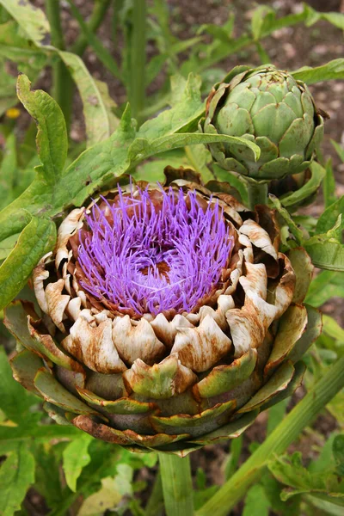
Q1. Tell me how far into the scene the purple floret at (x=154, y=252) sits, measured from the camera. No need to be exact.
A1. 463 millimetres

Q2. How wide is the purple floret at (x=154, y=252) where the fingers would close on it? No need to be exact.
A2. 68 millimetres

Q3. What's the 3D distance the lobed leaf at (x=46, y=130) to the purple floret at (x=154, y=252)? No need to be exact.
A3. 78 millimetres

